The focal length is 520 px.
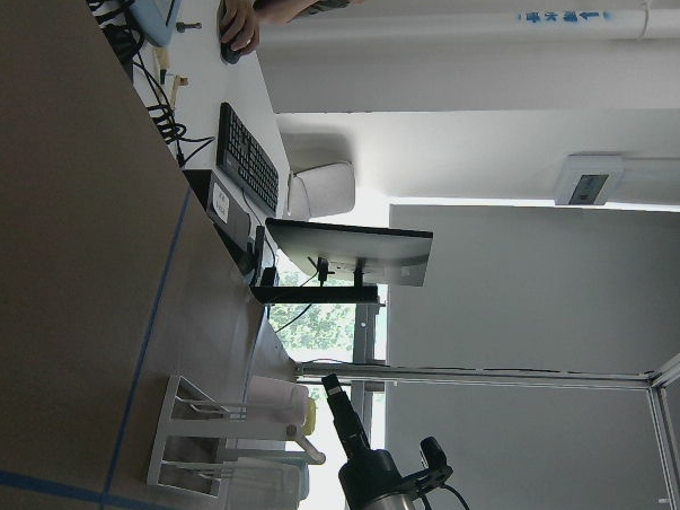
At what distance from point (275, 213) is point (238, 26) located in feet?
1.81

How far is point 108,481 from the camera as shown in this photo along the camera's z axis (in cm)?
53.9

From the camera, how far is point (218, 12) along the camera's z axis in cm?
110.4

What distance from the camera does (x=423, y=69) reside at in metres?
2.33

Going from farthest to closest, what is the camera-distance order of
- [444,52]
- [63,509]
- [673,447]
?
[444,52] > [673,447] > [63,509]

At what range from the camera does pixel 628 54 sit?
2235mm

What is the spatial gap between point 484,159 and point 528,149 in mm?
202

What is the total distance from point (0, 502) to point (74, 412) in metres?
0.10

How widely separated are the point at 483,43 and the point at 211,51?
161.0 centimetres

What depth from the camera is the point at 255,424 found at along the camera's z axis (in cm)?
62.6

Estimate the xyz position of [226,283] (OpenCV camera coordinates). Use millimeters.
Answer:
(-190, 48, 875)

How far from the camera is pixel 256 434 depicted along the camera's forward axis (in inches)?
24.43

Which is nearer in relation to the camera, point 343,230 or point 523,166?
point 343,230

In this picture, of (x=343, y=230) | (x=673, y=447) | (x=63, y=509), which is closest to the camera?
(x=63, y=509)

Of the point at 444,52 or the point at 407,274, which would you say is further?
the point at 444,52

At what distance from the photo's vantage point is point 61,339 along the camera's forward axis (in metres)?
0.47

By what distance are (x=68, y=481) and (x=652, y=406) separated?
4.185 feet

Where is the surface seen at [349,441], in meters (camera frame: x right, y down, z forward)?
(0.013, 0.270, 0.753)

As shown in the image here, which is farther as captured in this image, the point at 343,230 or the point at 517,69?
the point at 517,69

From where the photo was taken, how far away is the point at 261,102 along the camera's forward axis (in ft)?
4.67

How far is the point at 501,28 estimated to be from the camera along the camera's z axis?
222.9 cm

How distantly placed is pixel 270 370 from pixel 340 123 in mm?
1476

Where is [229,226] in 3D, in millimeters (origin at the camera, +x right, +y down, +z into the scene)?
(-210, -54, 999)
